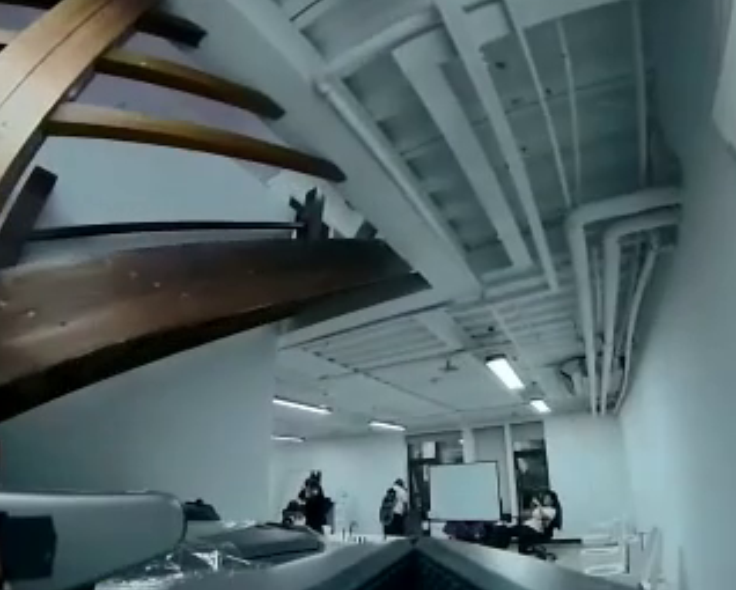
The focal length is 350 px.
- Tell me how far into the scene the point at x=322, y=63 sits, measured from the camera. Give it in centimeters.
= 113.5
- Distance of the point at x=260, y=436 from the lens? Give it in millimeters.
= 2186
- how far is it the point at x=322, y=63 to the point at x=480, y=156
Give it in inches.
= 24.5
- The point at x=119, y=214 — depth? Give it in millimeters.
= 1807
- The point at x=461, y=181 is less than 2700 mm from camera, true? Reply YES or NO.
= YES
